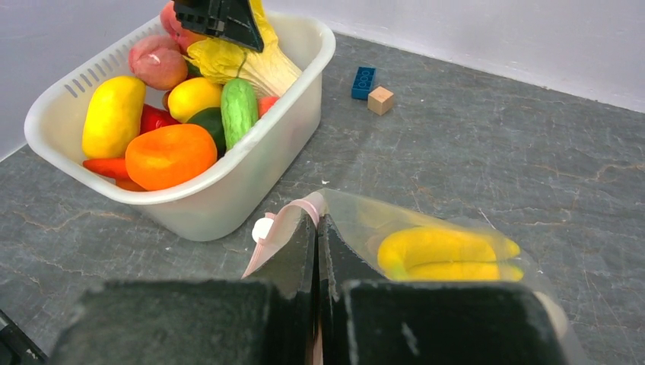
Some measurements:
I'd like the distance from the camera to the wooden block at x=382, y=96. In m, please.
0.524 metres.

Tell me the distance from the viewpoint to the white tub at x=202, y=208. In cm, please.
35.0 centimetres.

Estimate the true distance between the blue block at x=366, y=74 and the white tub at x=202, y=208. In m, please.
0.374 metres.

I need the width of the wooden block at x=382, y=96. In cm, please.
4.3 centimetres.

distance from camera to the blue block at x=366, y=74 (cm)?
57.4 centimetres.

